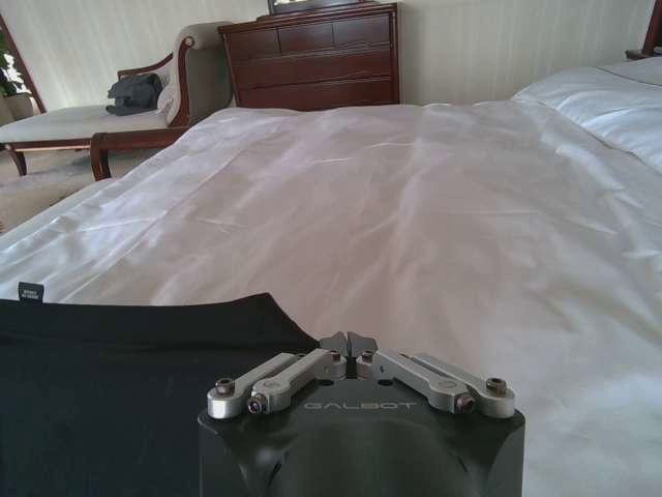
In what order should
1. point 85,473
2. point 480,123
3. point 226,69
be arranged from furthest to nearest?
point 226,69, point 480,123, point 85,473

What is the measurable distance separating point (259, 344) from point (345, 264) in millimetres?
164

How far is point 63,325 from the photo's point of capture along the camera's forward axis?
442mm

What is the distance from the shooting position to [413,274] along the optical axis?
46.6 cm

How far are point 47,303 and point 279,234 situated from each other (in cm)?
30.1

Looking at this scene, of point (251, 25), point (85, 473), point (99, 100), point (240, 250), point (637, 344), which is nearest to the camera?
point (85, 473)

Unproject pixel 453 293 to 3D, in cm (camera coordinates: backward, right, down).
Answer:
(-43.1, 13.5, 4.5)

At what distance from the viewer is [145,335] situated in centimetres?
42.0

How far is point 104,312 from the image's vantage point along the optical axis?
45.2 cm

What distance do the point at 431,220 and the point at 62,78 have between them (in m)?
4.121

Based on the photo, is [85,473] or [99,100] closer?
[85,473]

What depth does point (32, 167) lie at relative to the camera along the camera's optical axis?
3448mm

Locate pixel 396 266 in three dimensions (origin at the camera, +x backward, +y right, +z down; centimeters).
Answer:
(-48.5, 8.3, 1.8)

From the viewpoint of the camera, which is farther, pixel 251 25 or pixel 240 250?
pixel 251 25

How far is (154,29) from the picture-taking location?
3.153 metres

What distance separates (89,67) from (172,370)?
12.946 feet

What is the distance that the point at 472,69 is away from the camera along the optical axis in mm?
2891

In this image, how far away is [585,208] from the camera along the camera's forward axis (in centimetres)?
55.6

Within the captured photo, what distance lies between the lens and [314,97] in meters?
2.730

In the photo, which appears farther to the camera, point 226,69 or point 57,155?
point 57,155

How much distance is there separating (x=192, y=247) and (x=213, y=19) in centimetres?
308.5

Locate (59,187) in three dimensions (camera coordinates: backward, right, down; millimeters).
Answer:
(-2898, -1929, -460)

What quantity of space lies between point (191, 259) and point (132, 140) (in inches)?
45.18
